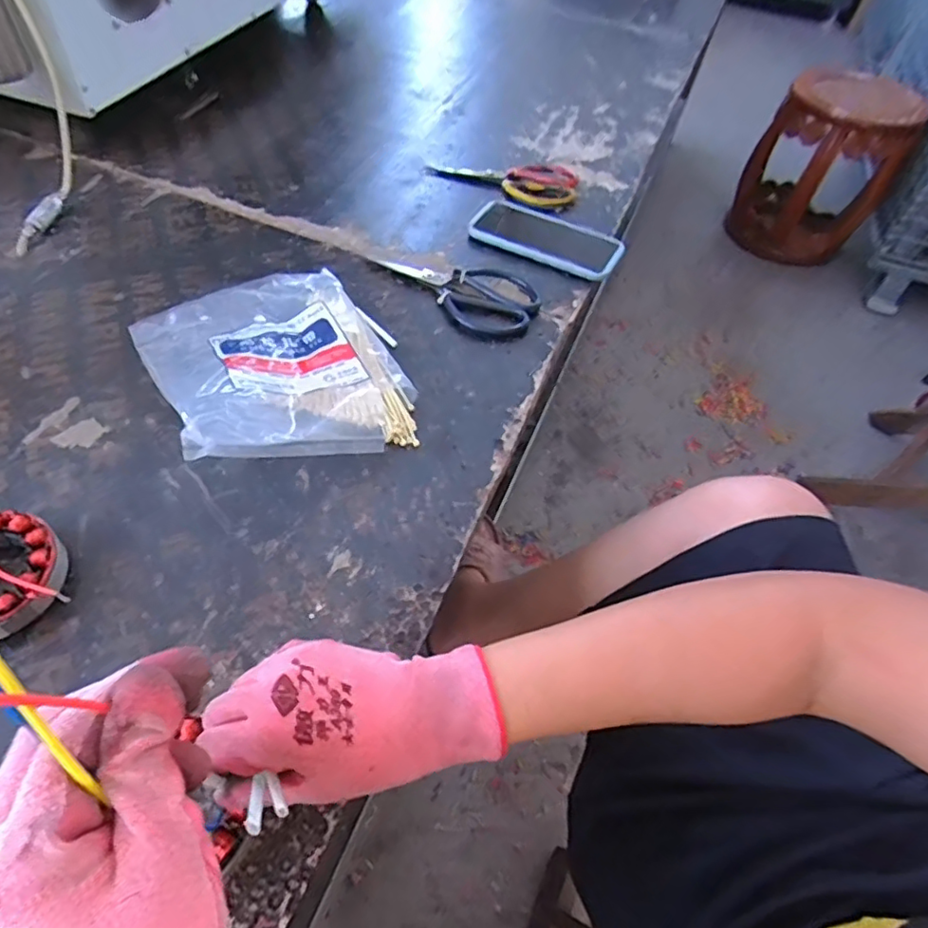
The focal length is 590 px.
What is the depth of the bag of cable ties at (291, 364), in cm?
50.8
